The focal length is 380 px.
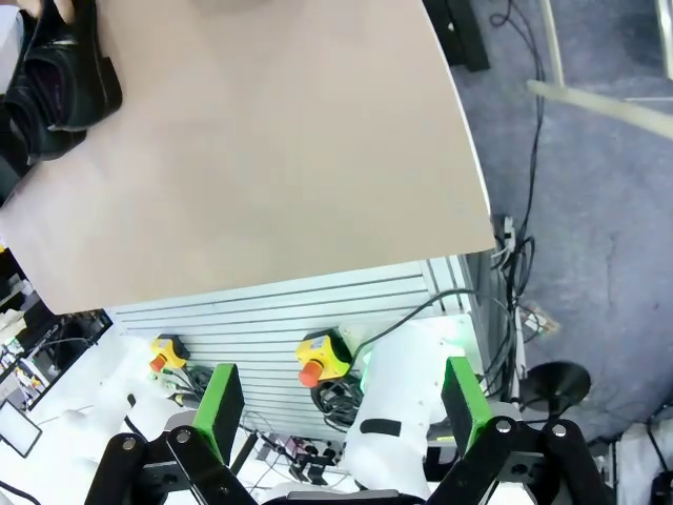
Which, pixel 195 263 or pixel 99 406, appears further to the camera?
pixel 99 406

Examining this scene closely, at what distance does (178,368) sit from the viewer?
39.69 inches

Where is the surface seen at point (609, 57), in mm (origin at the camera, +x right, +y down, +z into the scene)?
(821, -610, 810)

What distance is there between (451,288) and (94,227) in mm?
618

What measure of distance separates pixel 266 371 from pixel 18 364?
3.22 metres

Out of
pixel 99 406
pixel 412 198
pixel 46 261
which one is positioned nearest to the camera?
pixel 412 198

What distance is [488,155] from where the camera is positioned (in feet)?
3.72

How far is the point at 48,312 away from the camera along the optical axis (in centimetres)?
257.4

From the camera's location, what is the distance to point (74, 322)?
320.4 centimetres

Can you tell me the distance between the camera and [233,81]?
35.2 cm

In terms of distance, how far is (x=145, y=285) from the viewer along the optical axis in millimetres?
618

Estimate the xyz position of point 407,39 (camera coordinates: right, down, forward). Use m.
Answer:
(0.060, -0.186, 0.279)

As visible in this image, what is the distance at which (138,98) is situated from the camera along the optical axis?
0.40 metres

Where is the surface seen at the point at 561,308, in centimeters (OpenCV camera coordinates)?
(90.2, 19.4, 133.7)

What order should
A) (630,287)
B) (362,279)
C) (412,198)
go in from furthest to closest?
(630,287), (362,279), (412,198)

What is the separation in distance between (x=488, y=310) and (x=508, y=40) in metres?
0.81

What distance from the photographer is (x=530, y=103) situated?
99.2 centimetres

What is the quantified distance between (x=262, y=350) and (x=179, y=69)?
0.64 metres

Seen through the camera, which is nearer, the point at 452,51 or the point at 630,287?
the point at 452,51

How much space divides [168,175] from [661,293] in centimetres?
168.1

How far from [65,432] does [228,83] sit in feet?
3.17

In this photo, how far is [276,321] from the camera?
761 millimetres
